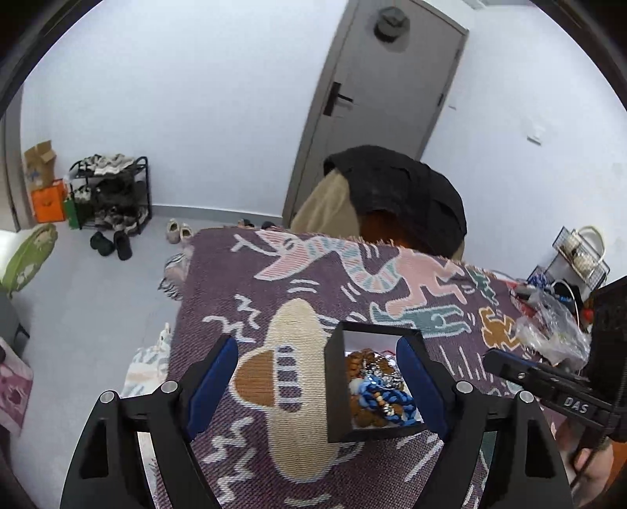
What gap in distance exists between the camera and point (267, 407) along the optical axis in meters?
0.21

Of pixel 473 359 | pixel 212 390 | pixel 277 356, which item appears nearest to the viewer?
pixel 212 390

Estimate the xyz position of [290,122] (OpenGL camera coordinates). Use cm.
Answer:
(-15.5, 94.1, -130.3)

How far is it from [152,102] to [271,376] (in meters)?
1.69

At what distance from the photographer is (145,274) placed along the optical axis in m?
1.14

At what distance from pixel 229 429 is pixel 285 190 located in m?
1.64

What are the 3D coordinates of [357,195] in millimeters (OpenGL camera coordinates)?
(103, 189, -564)

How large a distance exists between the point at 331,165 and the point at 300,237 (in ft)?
1.22

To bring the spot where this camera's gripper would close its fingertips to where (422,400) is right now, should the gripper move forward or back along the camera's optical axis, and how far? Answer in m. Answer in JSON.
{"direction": "back", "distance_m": 0.047}

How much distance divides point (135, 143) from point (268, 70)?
3.243 feet

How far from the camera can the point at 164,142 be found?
1176 mm

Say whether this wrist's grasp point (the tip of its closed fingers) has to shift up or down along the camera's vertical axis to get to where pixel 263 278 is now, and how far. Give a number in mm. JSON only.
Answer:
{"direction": "up", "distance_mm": 26}

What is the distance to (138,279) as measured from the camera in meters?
1.10

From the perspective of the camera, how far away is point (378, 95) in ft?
4.02

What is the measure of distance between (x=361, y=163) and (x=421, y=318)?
1.409 feet

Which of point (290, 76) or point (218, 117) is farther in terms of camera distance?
point (218, 117)

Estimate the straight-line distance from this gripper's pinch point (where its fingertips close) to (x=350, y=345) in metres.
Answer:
0.16

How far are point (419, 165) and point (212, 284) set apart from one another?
0.69 m

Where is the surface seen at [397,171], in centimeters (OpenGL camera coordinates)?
(22.8, 28.0, -60.2)

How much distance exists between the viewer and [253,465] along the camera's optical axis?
0.525ft

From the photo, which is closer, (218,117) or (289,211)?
(218,117)

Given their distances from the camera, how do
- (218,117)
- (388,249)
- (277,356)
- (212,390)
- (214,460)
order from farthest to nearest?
(218,117), (388,249), (277,356), (214,460), (212,390)

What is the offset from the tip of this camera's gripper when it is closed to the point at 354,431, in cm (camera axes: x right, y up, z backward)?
(3.1, -9.1, -2.9)

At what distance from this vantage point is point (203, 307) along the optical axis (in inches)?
10.57

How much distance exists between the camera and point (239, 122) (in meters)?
1.23

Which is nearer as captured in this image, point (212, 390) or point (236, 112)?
point (212, 390)

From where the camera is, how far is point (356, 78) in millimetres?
1130
